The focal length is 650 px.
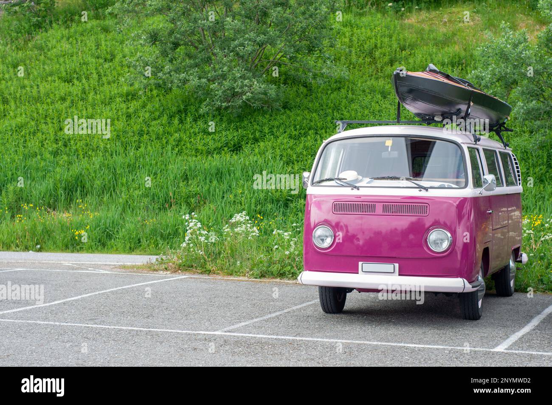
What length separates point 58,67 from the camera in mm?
30422

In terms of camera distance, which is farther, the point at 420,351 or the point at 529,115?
the point at 529,115

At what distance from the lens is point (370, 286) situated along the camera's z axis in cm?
723

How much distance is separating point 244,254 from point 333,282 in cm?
481

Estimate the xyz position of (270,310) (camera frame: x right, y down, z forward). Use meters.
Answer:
(-0.07, 1.44, 8.68)

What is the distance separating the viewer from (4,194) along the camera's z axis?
19.7 metres

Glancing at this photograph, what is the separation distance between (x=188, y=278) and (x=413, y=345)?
585 centimetres

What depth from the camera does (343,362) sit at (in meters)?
5.86

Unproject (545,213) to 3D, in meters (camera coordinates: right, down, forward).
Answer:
(6.10, 0.24, 14.68)

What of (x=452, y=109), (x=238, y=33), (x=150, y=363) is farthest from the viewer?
(x=238, y=33)

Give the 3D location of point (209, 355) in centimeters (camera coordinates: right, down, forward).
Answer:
(-63, 145, 615)

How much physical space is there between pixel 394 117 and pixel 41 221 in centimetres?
1235

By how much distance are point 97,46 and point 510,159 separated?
26665mm

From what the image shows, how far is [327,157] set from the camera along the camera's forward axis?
26.9 ft

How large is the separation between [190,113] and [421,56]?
33.4ft

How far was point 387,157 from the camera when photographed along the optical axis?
26.0ft

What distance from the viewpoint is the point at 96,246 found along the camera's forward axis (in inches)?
626

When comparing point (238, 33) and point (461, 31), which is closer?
point (238, 33)

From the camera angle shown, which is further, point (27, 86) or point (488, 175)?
point (27, 86)

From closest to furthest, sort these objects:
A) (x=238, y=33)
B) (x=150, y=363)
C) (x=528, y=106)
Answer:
(x=150, y=363)
(x=528, y=106)
(x=238, y=33)

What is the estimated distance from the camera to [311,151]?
21375 millimetres

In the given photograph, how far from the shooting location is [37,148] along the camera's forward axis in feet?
77.0

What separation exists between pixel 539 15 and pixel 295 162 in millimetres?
17375
